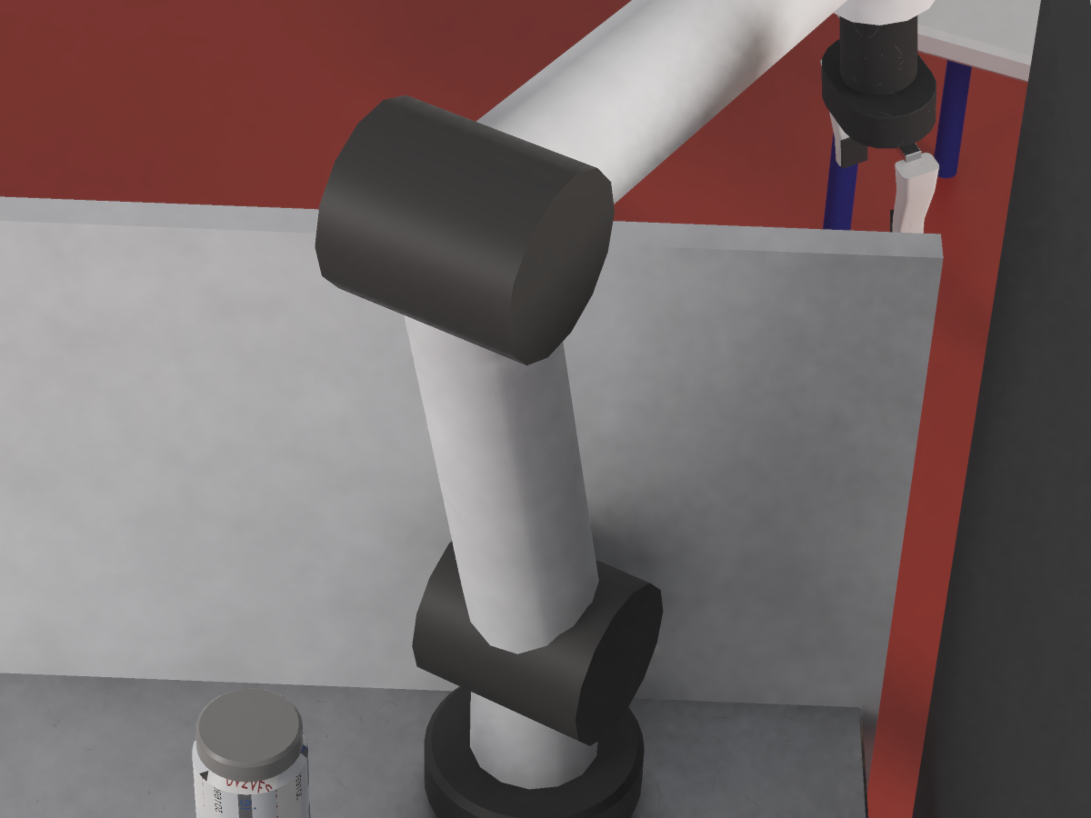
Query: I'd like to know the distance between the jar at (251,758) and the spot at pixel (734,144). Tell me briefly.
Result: roughly 2.0 meters
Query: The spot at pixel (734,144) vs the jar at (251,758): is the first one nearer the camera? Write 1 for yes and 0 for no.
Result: 0
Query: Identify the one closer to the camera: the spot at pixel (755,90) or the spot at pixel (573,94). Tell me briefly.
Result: Looks like the spot at pixel (573,94).
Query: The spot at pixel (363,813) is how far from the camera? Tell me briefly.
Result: I'd say 1.8 meters.
